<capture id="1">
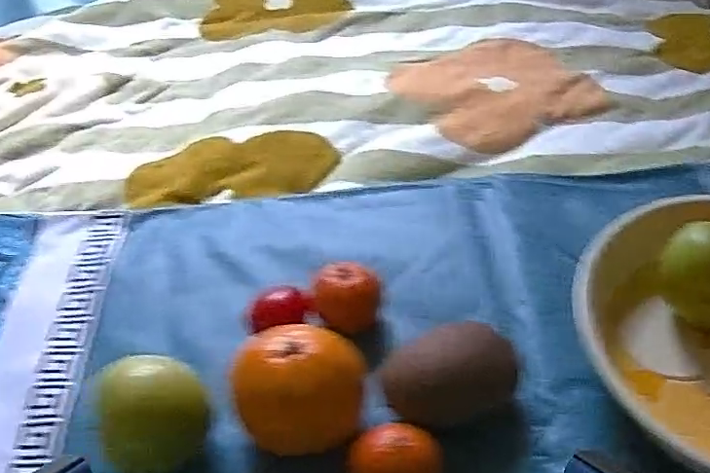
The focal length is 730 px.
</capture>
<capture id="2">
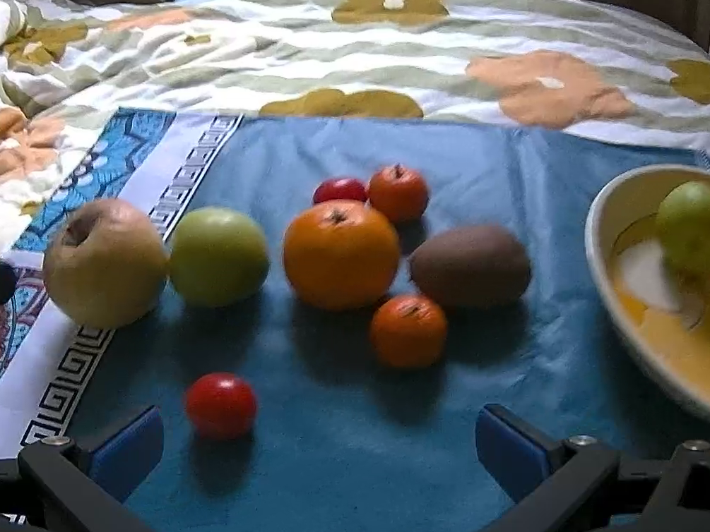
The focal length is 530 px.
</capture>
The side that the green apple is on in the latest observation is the left.
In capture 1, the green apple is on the right.
